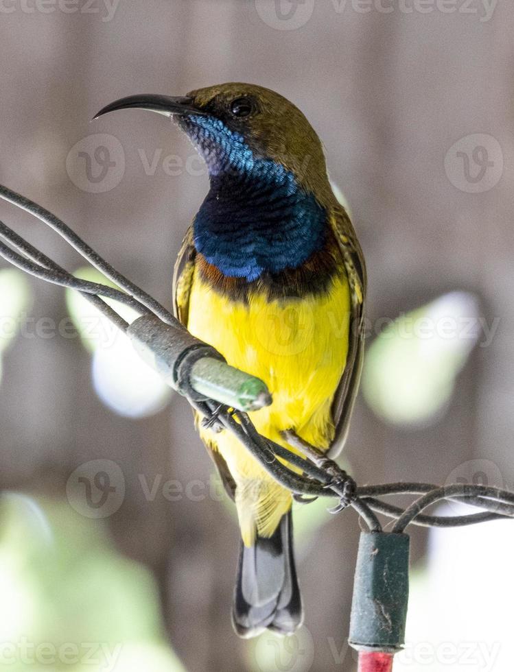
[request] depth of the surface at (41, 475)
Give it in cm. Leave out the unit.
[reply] 30.1
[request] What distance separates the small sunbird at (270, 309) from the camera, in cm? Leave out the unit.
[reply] 20.2
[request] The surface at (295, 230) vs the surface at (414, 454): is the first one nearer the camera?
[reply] yes
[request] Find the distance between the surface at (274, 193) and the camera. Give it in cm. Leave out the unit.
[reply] 20.5
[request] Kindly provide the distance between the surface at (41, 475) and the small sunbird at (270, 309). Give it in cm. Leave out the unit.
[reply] 12.3
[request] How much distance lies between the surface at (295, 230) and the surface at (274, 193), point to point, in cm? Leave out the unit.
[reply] 0.8
